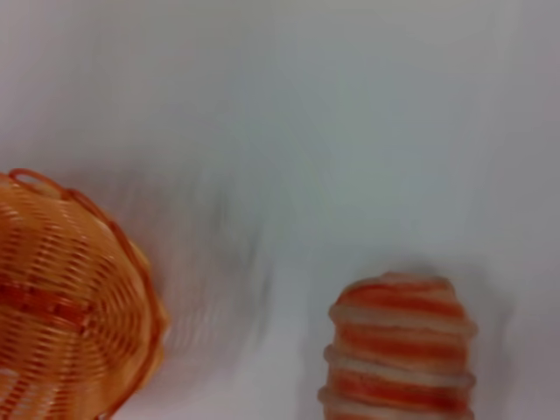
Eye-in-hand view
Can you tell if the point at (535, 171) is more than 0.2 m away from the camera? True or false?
True
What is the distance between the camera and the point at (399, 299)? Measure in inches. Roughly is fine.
9 in
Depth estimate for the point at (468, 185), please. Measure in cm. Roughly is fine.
25 cm
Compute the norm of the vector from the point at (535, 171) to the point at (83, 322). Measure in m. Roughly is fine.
0.24 m
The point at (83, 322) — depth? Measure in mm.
281 mm
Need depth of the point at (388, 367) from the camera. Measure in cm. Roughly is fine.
22 cm
